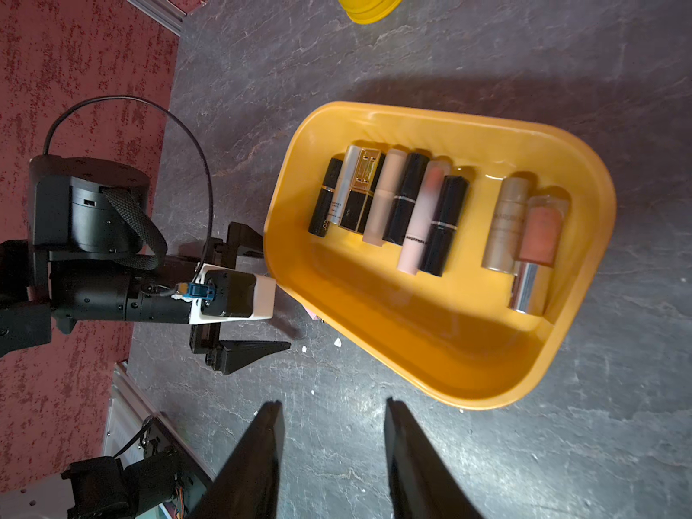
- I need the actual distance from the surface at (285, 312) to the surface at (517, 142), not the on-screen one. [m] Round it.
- ~0.28m
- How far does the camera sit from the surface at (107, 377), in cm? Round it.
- ~63cm
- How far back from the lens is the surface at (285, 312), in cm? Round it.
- ~36cm
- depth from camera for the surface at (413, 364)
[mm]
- ~214mm
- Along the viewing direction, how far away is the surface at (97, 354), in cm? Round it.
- ~61cm
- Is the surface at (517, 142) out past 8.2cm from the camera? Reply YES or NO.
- YES
